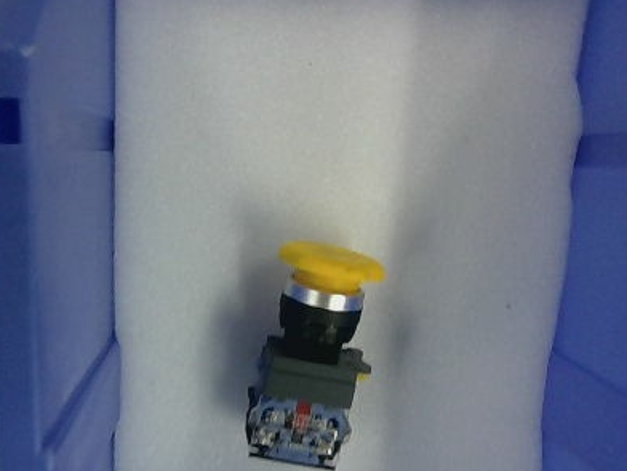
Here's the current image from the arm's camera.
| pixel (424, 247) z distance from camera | 29.3 centimeters. |
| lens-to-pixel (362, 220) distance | 28.8 centimeters. |
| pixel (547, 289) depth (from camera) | 30.1 centimeters. |
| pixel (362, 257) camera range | 27.7 centimeters. |
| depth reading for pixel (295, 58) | 27.8 centimeters. |
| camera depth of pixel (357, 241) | 28.9 centimeters. |
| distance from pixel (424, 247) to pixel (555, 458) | 10.0 centimeters. |
